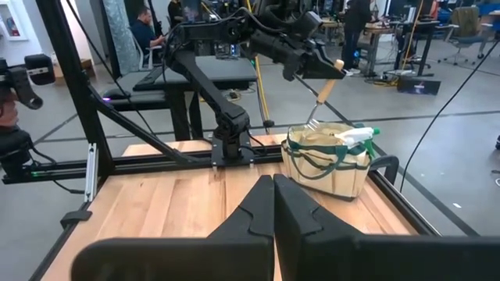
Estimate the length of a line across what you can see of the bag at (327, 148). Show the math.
Physical size ≈ 17.9 cm
Edges: (315, 189), (335, 123)
Apparent size = √((335 - 315)² + (189 - 123)²) = 69 px
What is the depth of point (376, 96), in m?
3.90
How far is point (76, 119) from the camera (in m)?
3.39
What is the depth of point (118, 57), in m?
4.64
